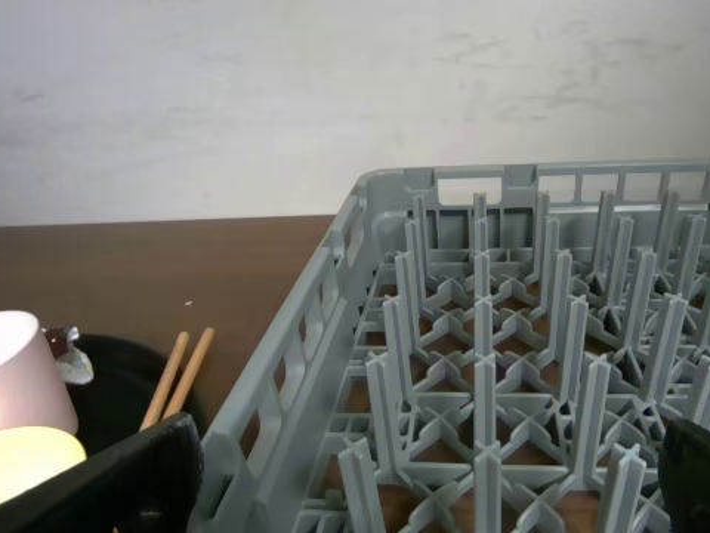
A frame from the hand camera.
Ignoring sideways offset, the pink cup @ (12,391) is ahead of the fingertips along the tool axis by 141 millimetres.
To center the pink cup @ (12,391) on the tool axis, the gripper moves 236 millimetres left and 106 millimetres down.
